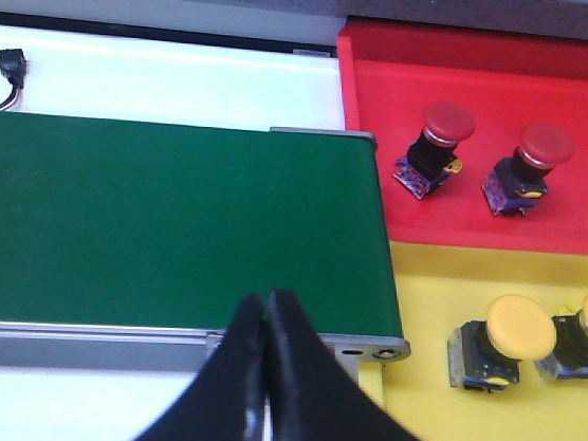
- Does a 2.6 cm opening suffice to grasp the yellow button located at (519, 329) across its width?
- no
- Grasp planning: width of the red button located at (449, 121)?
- around 3.5 cm
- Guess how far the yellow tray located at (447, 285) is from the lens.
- around 38.6 cm
